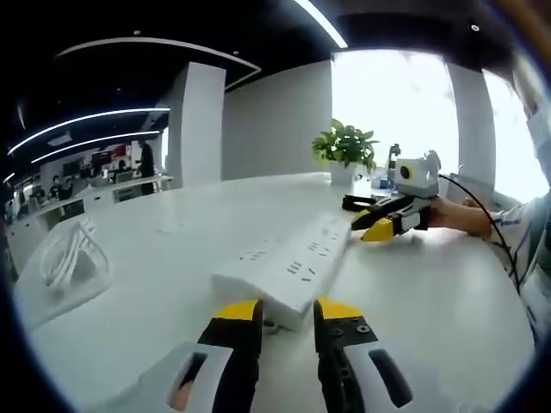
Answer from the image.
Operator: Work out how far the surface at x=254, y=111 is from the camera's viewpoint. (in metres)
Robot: 2.88 meters
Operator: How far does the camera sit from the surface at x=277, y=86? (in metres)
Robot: 2.49 meters
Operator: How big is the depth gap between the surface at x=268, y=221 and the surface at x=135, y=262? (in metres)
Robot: 0.17 meters
